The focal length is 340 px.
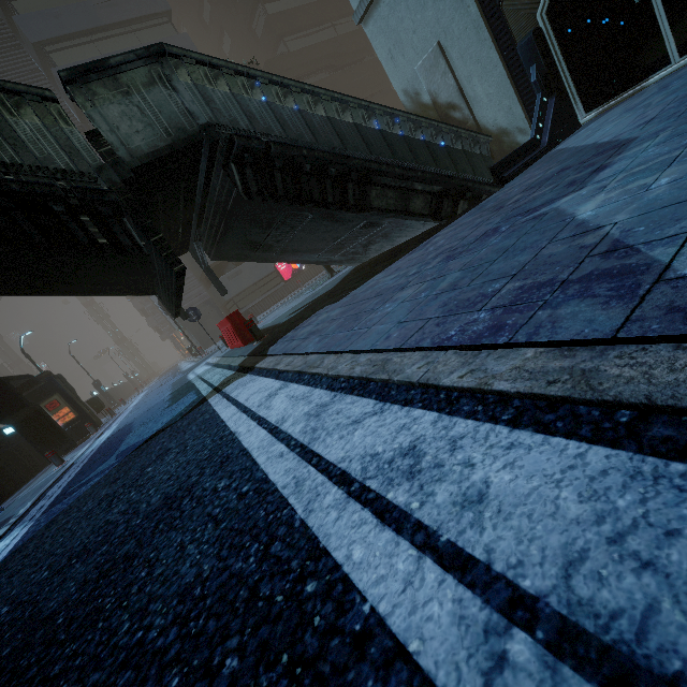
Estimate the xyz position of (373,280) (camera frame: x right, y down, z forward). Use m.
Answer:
(0.50, -1.06, 5.79)

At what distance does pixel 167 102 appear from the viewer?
4516 mm

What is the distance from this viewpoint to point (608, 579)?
66cm

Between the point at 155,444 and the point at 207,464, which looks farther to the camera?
the point at 155,444

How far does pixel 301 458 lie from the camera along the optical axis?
1.83 m

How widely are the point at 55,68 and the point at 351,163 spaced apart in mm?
26663

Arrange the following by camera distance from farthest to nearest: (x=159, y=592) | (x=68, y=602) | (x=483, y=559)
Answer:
(x=68, y=602) > (x=159, y=592) > (x=483, y=559)

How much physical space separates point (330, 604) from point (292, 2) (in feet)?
130

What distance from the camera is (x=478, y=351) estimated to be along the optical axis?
169cm

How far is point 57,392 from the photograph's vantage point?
17.2 metres

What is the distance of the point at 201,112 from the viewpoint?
15.5ft

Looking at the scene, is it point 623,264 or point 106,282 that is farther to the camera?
point 106,282

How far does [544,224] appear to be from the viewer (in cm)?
278

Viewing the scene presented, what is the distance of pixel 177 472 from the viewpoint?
2910mm

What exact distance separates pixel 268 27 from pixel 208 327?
2433 cm

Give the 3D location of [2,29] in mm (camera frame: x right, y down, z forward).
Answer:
(-21487, -19795, 21656)

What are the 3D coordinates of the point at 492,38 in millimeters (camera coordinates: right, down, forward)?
(3662, -7522, 8461)

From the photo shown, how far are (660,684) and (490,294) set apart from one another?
1.88m

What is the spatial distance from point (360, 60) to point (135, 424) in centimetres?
3594

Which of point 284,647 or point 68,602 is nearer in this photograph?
point 284,647

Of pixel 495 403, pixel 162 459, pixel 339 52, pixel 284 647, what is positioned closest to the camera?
pixel 284 647

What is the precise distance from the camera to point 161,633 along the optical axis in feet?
4.17

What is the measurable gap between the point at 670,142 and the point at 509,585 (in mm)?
3693
